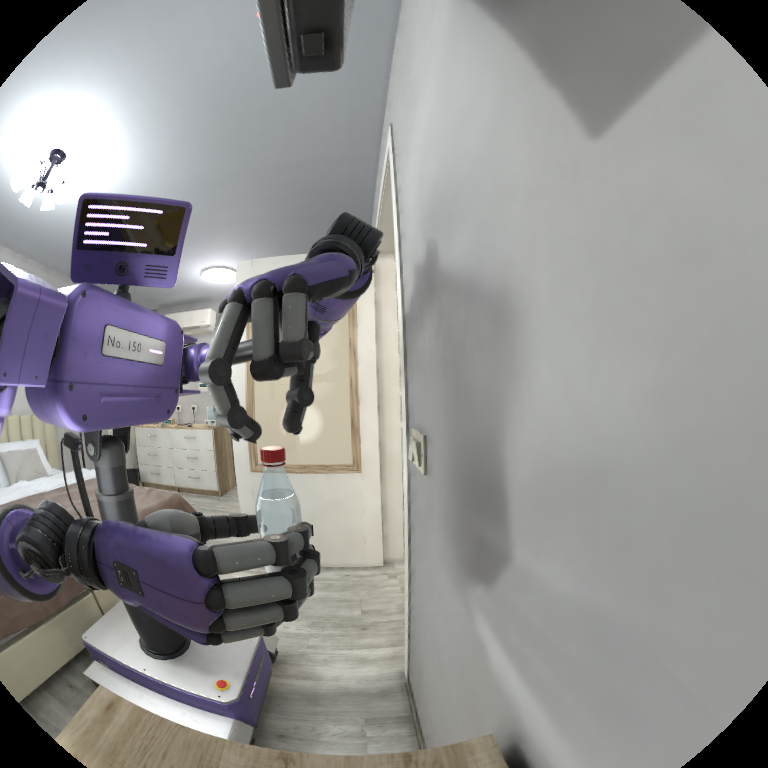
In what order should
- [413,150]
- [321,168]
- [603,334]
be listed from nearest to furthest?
[603,334] < [413,150] < [321,168]

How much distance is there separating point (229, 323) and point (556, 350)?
0.963 ft

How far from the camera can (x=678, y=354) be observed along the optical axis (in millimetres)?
77

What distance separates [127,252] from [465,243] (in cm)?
79.3

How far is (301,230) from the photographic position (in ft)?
6.64

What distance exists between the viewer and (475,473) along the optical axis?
0.31 metres

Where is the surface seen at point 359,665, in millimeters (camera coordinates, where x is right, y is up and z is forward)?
(-100, -1153, 800)

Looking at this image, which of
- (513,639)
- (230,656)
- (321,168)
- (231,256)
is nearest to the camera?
(513,639)

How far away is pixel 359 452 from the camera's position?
5.422ft

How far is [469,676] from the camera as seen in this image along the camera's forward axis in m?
0.24

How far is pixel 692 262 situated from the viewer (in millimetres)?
61

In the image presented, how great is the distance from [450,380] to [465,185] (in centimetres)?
25.8

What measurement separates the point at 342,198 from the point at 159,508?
2186 mm

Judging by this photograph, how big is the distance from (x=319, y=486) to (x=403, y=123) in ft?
5.74

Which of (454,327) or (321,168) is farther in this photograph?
(321,168)

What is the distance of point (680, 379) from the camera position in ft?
0.25

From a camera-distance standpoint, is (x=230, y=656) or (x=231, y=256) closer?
(x=230, y=656)

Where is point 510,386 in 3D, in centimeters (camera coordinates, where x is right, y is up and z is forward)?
(10.8, -0.2, 23.3)

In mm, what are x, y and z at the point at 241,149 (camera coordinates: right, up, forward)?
(-753, 1240, 1064)

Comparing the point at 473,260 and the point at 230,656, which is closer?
the point at 473,260

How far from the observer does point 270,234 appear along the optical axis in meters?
2.02

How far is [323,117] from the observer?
0.95 metres

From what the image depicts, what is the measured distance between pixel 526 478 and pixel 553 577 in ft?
0.27
